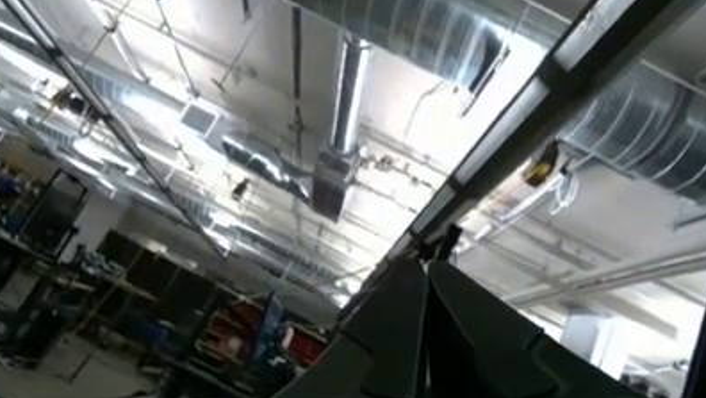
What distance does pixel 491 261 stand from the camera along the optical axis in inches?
199.60

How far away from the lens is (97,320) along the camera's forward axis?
5.244 meters

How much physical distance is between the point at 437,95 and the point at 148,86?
114.27 inches

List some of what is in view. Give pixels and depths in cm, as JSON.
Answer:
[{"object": "ceiling", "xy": [407, 132], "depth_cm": 383.0}]

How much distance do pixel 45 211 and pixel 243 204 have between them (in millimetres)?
1789

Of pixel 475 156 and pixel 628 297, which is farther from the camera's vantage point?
pixel 628 297

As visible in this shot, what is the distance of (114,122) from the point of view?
528.4cm

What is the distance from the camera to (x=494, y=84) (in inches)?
98.31

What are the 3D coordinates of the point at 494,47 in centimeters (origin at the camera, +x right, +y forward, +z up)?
(57.1, 228.7, 60.8)

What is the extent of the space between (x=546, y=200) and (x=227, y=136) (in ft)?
8.959

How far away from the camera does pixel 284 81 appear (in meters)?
4.100

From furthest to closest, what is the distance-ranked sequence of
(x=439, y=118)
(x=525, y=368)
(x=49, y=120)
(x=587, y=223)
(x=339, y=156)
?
(x=49, y=120), (x=339, y=156), (x=587, y=223), (x=439, y=118), (x=525, y=368)

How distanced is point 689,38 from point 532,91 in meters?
0.847

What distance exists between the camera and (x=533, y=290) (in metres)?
4.943

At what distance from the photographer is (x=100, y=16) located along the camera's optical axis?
4224mm

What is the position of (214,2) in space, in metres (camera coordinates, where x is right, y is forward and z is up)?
(-0.852, 3.591, 1.215)

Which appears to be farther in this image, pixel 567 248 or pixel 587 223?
pixel 567 248

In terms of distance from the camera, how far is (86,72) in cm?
506.3
